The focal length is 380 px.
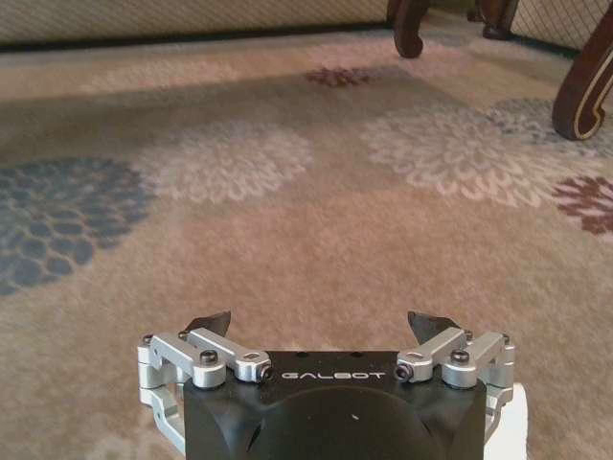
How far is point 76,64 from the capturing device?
1.239 metres

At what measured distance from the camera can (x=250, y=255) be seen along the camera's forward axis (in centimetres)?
50.3

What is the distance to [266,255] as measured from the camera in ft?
1.649

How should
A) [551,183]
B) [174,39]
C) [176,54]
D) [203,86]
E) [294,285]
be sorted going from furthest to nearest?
[174,39], [176,54], [203,86], [551,183], [294,285]

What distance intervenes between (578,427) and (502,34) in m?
1.622

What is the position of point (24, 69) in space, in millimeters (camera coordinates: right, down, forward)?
(-890, -527, 1194)

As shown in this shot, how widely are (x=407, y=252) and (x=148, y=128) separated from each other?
63.2 cm

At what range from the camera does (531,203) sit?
59.5cm

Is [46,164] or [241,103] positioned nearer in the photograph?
[46,164]

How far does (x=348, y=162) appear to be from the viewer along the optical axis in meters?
0.703

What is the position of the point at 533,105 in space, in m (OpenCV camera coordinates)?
(0.580, -0.320, 0.931)

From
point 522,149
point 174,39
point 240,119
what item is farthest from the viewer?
point 174,39

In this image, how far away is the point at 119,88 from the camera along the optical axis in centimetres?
104.9

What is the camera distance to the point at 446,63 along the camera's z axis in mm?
1243

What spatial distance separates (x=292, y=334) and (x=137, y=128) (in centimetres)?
64.9

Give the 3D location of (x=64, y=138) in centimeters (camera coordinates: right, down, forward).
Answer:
(-50.4, -20.2, 79.0)

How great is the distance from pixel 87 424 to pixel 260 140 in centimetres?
58.3

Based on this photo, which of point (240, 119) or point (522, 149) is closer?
point (522, 149)

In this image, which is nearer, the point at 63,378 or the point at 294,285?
the point at 63,378

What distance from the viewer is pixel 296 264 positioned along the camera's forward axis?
48.9 centimetres

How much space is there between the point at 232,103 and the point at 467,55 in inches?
36.32

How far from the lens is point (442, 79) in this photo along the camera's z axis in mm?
1106

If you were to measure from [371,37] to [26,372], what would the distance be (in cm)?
164.0
